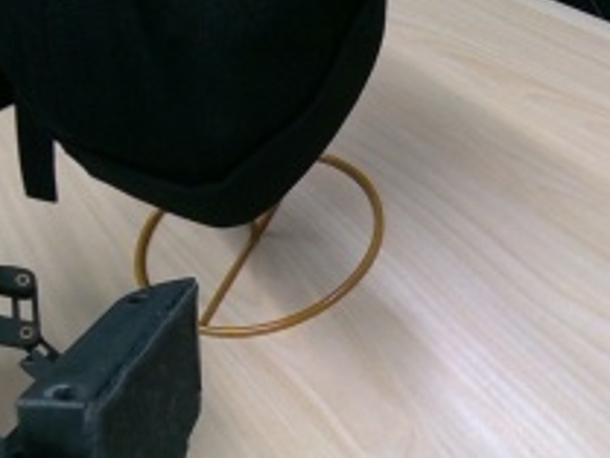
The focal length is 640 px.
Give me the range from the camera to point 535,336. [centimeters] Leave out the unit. 31
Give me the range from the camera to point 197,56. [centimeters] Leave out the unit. 22
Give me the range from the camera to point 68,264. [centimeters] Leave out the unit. 43
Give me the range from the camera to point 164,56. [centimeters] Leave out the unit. 22
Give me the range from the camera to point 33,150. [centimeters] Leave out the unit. 31
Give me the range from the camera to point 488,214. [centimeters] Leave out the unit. 38
